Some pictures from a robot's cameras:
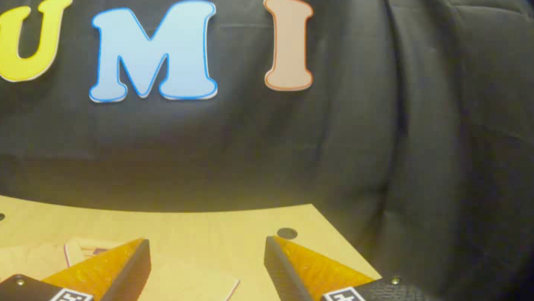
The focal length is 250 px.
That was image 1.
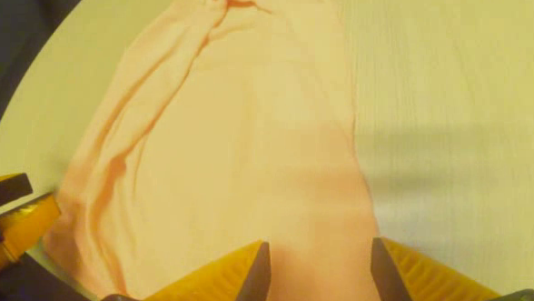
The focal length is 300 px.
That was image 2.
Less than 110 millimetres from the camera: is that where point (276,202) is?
nope
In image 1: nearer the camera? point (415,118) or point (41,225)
point (41,225)
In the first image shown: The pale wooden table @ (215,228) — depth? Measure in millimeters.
587
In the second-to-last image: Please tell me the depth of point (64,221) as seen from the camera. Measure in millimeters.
454
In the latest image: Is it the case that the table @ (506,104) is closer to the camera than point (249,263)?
nope
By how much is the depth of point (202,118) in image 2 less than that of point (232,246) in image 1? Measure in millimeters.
294
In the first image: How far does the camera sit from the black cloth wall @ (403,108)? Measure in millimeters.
674
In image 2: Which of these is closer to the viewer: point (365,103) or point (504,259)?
point (504,259)
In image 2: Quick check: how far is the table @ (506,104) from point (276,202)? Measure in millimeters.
190
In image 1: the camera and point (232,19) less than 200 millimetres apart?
nope
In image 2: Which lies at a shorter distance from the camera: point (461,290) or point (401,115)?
point (461,290)
